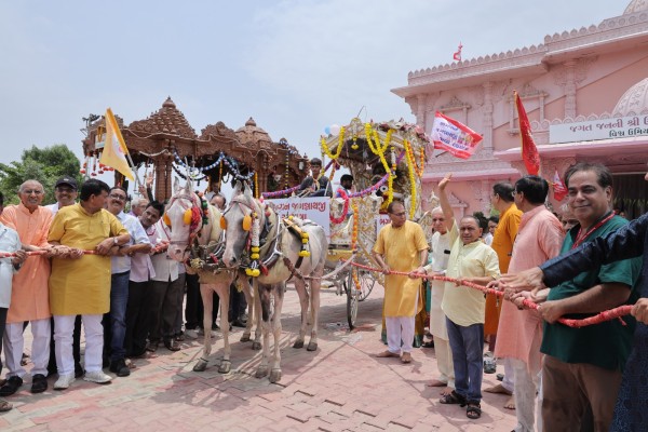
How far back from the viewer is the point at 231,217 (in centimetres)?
455

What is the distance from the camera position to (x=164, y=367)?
17.0ft

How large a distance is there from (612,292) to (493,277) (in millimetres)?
1709

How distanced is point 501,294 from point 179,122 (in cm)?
1204

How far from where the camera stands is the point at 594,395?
212 centimetres

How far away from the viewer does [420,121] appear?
930 inches

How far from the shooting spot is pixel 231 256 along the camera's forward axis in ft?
14.4

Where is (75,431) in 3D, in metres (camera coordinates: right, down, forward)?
(-2.04, 1.76, 3.49)

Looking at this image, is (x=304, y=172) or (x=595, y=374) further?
(x=304, y=172)

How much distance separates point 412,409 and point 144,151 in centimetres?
1056

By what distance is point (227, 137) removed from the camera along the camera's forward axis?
14031mm

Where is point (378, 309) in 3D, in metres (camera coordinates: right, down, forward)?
(1.16, 1.99, 9.07)

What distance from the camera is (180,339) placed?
637cm

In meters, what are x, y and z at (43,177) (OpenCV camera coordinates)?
(-16.50, -2.26, 25.12)

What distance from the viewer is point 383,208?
25.5ft

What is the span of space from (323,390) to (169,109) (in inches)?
425

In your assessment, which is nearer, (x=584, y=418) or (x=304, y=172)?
(x=584, y=418)

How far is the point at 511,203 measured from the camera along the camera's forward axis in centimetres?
422

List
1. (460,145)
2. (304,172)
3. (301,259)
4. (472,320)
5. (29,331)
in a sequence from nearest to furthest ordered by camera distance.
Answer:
(472,320) < (301,259) < (29,331) < (460,145) < (304,172)

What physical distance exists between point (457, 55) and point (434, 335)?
21.1 m

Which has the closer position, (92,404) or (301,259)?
(92,404)

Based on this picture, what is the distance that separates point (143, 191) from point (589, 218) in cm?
588

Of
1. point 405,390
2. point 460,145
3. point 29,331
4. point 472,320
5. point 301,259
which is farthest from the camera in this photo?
point 460,145
